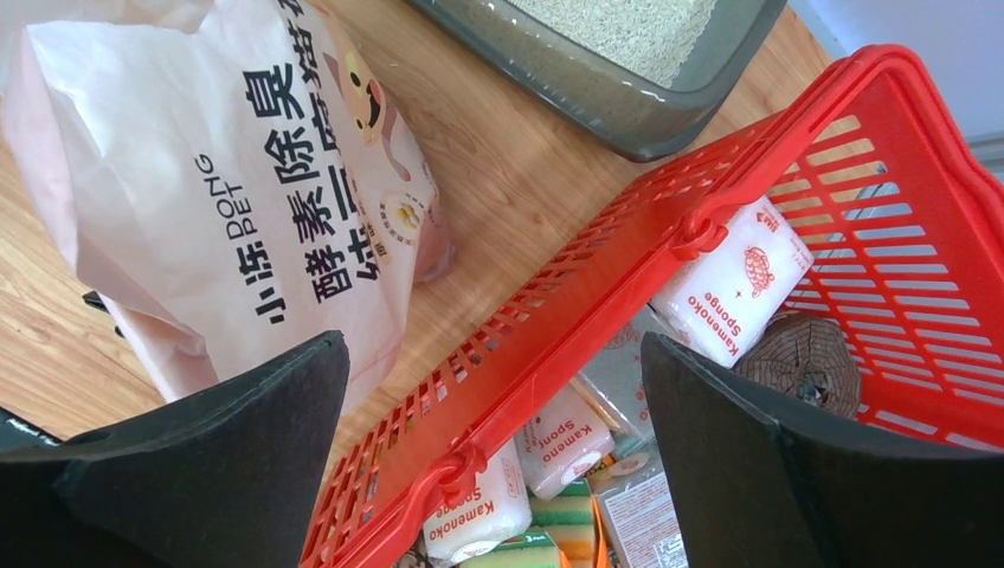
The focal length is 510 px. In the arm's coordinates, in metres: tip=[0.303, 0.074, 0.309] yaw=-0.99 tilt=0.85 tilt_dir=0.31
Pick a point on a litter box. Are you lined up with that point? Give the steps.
Litter box: at (647, 118)
Spot straight below the gripper: (394, 281)
Error right in the image: about 0.175 m
Error up in the image: about 0.121 m
Image right, in the arm's axes = (cos(yaw), sin(yaw)) = (cos(-0.99), sin(-0.99)) = (0.549, -0.836)
Image up, in the arm's axes = (-sin(yaw), cos(yaw)) = (0.836, 0.549)
Move = error right * image right + error up * image up = 0.175 * (0.549, -0.836) + 0.121 * (0.836, 0.549) = (0.197, -0.080) m
Target = tip + move = (0.303, 0.074) + (0.197, -0.080) = (0.500, -0.006) m
Length of the move = sqrt(0.197^2 + (-0.080)^2) = 0.213 m
Lined up (within 0.02 m)? 0.213 >= 0.02, so no
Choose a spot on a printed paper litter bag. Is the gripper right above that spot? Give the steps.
Printed paper litter bag: at (227, 180)
Spot straight below the gripper: (394, 281)
Error right in the image: about -0.079 m
Error up in the image: about 0.054 m
Image right, in the arm's axes = (cos(yaw), sin(yaw)) = (cos(-0.99), sin(-0.99)) = (0.549, -0.836)
Image up, in the arm's axes = (-sin(yaw), cos(yaw)) = (0.836, 0.549)
Move = error right * image right + error up * image up = -0.079 * (0.549, -0.836) + 0.054 * (0.836, 0.549) = (0.002, 0.096) m
Target = tip + move = (0.303, 0.074) + (0.002, 0.096) = (0.305, 0.170) m
Length of the move = sqrt(0.002^2 + 0.096^2) = 0.096 m
Lined up (within 0.02 m)? 0.096 >= 0.02, so no
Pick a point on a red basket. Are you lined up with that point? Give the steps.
Red basket: at (858, 160)
Spot straight below the gripper: (394, 281)
Error right in the image: about 0.254 m
Error up in the image: about 0.077 m
Image right, in the arm's axes = (cos(yaw), sin(yaw)) = (cos(-0.99), sin(-0.99)) = (0.549, -0.836)
Image up, in the arm's axes = (-sin(yaw), cos(yaw)) = (0.836, 0.549)
Move = error right * image right + error up * image up = 0.254 * (0.549, -0.836) + 0.077 * (0.836, 0.549) = (0.204, -0.170) m
Target = tip + move = (0.303, 0.074) + (0.204, -0.170) = (0.507, -0.096) m
Length of the move = sqrt(0.204^2 + (-0.170)^2) = 0.266 m
Lined up (within 0.02 m)? 0.266 >= 0.02, so no
